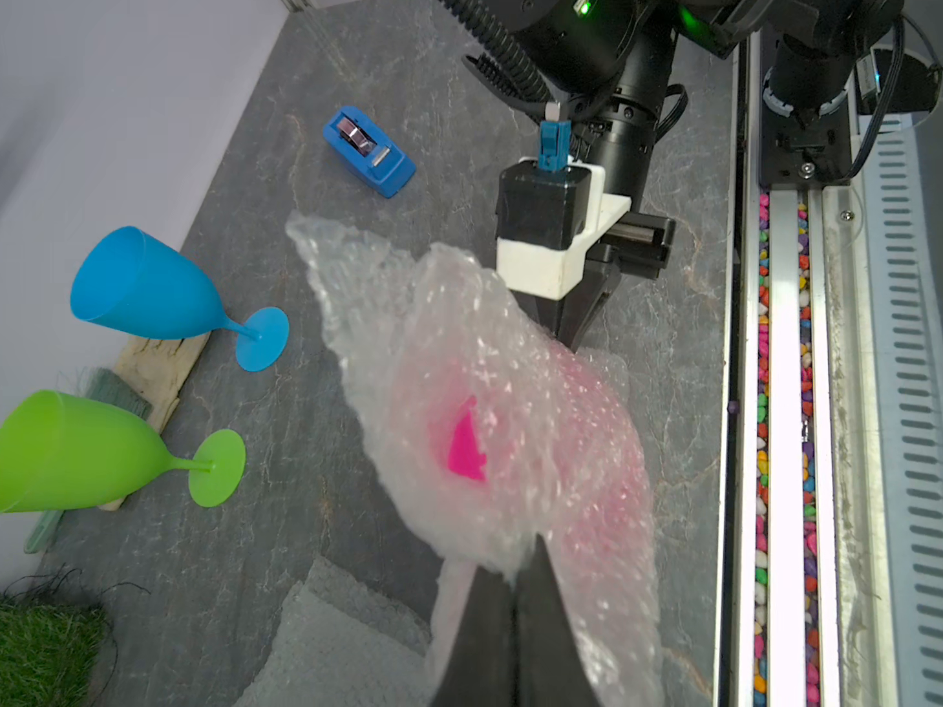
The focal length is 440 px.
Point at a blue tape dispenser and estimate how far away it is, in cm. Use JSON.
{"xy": [359, 139], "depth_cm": 51.4}
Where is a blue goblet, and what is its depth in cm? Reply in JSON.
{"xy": [143, 291], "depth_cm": 36.4}
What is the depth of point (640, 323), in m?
0.386
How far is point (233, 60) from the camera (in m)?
0.698
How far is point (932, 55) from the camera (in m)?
0.381
